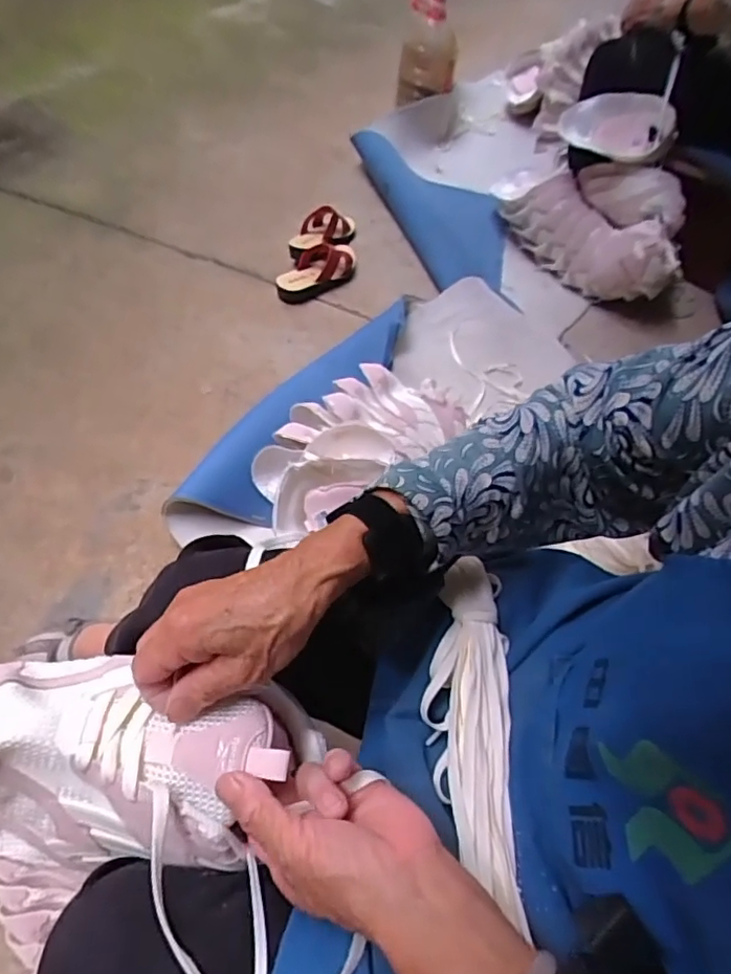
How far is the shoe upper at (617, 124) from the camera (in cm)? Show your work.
Endpoints: (557, 127), (676, 127)
Real span ≈ 25.1 cm
Span in the image = 676 − 557 = 119 px
Focal length ≈ 610 px
Distance from the camera = focal length × real span ÷ span in the image = 610 × 25.1 ÷ 119 = 128.7 cm
